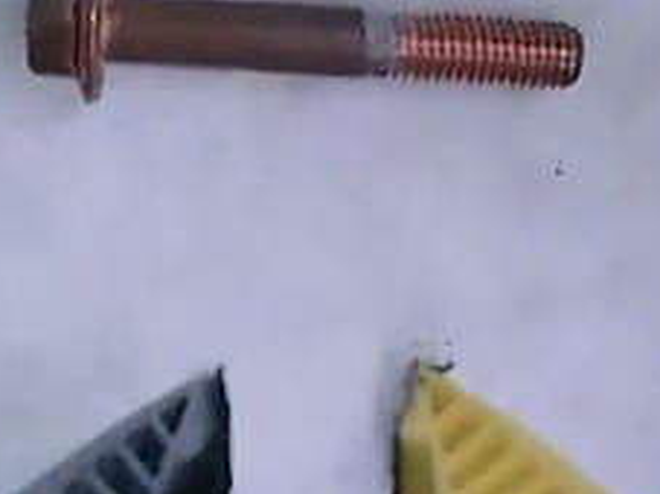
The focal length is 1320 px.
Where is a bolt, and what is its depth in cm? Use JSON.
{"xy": [300, 39], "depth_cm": 16.9}
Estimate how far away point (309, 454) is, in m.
0.209
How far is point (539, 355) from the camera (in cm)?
20.0
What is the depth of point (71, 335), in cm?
19.8
